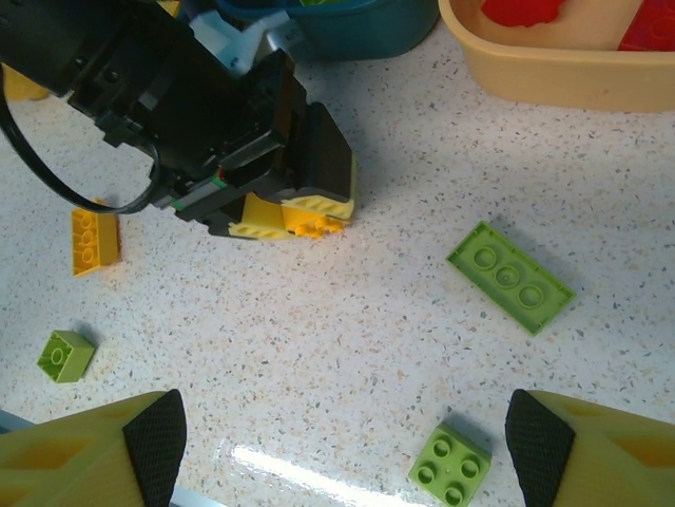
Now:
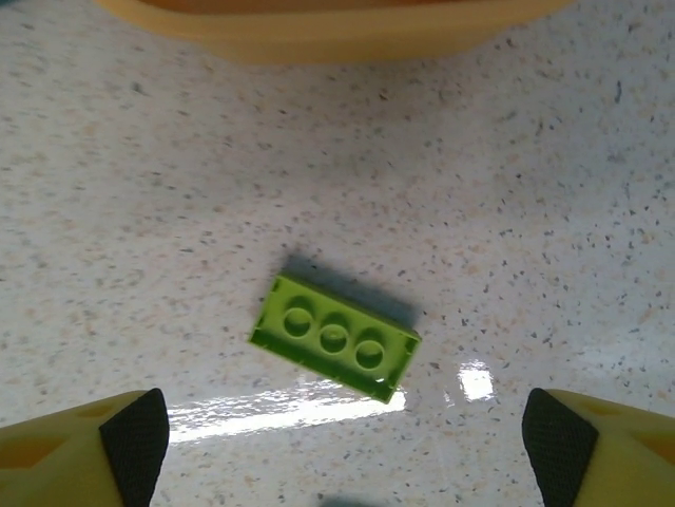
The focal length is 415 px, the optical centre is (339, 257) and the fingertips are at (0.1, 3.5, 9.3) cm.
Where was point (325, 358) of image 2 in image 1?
[496, 288]
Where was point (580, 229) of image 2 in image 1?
out of view
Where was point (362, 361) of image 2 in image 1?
[522, 301]
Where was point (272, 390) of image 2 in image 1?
[443, 310]
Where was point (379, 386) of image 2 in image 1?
[531, 323]
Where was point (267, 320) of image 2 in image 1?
[462, 252]
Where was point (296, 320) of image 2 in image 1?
[483, 258]
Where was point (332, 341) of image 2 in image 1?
[504, 281]
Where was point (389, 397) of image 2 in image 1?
[537, 332]
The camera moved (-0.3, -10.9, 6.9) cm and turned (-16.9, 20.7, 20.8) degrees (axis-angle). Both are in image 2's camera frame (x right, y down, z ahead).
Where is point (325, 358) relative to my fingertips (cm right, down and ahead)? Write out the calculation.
Match in image 1: (496, 288)
Lens distortion: small
With the camera's turn undone = (496, 288) rotated by (16.9, -20.7, -20.8) degrees = (323, 137)
Shift in y = 137 - 358 = -221 px
Pixels from centre = 137 - 257 = -120 px
Depth = (focal length * move down - pixels from centre * move ahead) / shift = (415 * (-10.9) - (-120) * 6.9) / (-221) = (-4523.5 - (-828)) / (-221) = -3695.5 / (-221) = 16.7 cm
Right of the camera = (x - centre x) * depth / focal length = (325 - 339) * 16.7 / 415 = -0.6 cm
Down from the camera = (y - centre y) * depth / focal length = (358 - 257) * 16.7 / 415 = 4.1 cm
Offset = (right, down, depth) - fingertips = (-0.6, 4.1, 16.7) - (0.1, 3.5, 9.3) = (-0.7, 0.6, 7.4) cm
Between the fingers? no
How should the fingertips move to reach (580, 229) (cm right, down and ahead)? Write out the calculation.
Match in image 1: out of view, so can't triangulate
Estimated depth ≈ 16.9 cm
Right of the camera ≈ 10.0 cm
Down from the camera ≈ -1.2 cm
Offset = (right, down, depth) - fingertips = (10.0, -1.2, 16.9) - (0.1, 3.5, 9.3) = (9.9, -4.7, 7.6) cm
Between the fingers? no
